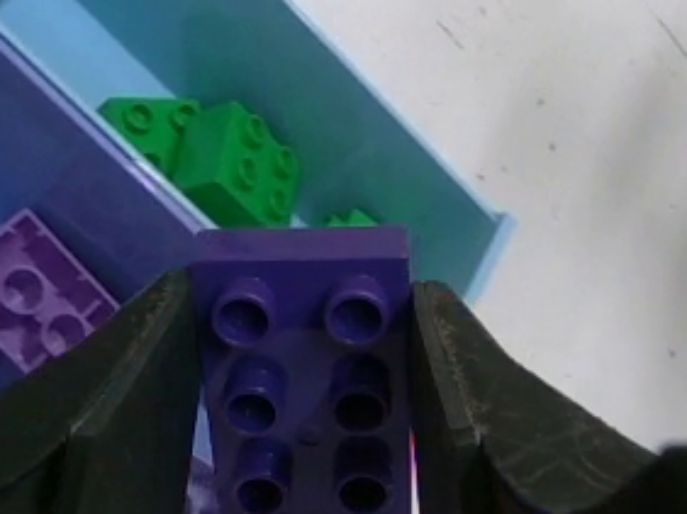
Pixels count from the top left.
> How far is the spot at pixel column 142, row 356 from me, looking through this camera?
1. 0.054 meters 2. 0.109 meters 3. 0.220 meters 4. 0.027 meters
2
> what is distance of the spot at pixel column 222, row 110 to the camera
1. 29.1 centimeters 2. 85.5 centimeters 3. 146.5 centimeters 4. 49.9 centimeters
1
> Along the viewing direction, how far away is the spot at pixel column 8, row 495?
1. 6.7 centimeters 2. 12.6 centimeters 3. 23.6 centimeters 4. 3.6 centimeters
1
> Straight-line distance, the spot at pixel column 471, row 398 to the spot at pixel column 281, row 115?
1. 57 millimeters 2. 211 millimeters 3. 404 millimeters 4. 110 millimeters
2
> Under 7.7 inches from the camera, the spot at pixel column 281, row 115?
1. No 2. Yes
1
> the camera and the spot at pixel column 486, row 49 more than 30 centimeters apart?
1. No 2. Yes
2
